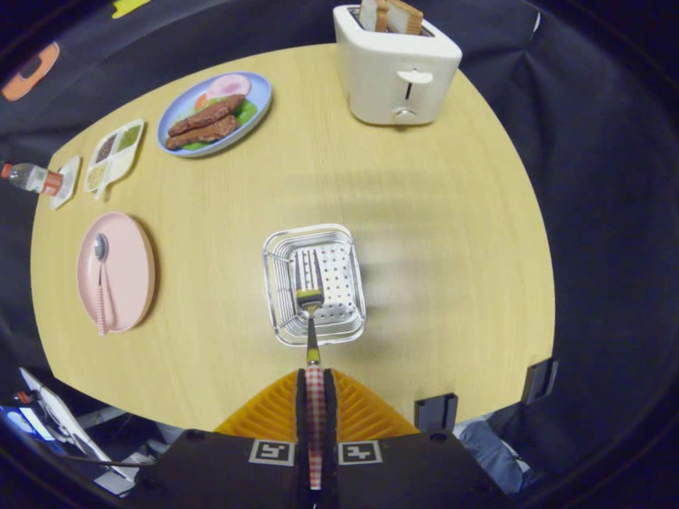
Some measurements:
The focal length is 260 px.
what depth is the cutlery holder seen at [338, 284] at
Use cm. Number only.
28.4
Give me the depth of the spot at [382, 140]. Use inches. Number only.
12.9
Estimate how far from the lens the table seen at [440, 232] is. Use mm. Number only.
306
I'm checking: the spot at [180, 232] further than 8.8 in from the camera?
Yes.
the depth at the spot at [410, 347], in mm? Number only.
283
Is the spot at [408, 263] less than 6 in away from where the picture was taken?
No.
